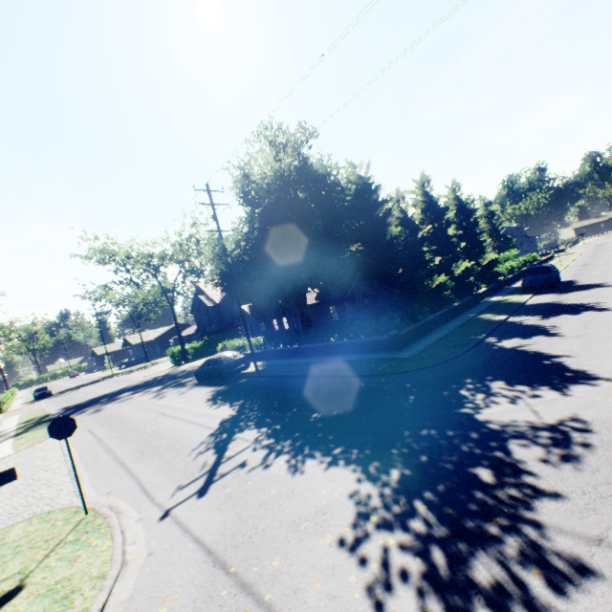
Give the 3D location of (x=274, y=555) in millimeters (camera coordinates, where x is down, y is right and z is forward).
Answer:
(3670, -458, 4508)

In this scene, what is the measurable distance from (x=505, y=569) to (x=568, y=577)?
57 cm

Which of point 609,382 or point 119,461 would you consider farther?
point 119,461

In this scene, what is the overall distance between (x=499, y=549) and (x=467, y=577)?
0.57 metres

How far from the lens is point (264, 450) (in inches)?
317

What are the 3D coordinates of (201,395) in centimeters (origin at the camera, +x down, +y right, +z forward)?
(498, -583, 1703)

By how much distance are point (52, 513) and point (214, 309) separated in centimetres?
4066

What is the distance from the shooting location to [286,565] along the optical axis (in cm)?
427

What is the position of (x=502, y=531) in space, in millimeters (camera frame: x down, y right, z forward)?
(2888, 2520, 3924)

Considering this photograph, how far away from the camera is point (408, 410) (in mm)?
8117

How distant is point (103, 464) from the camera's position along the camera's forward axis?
33.6 ft

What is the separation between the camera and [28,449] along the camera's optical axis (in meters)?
15.0

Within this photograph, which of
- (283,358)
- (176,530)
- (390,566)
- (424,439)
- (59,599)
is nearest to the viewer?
(390,566)

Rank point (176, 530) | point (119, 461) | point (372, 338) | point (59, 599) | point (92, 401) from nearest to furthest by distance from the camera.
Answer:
point (59, 599) → point (176, 530) → point (119, 461) → point (372, 338) → point (92, 401)

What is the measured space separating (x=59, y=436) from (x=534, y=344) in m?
14.2

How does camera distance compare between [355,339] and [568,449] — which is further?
[355,339]

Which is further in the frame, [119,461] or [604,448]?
[119,461]

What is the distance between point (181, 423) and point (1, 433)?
765 inches

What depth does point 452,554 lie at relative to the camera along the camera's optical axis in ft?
12.4

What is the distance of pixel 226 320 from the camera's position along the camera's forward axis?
47562 millimetres

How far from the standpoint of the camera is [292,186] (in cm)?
1712

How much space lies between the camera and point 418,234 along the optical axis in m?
21.2

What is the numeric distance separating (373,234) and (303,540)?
15.2 metres
